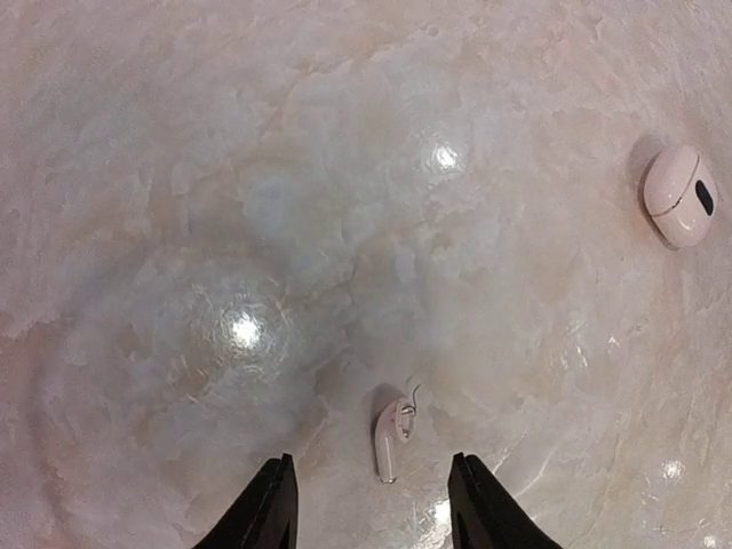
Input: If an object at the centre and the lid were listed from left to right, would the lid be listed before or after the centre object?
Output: after
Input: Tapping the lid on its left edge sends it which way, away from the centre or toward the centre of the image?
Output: away from the centre
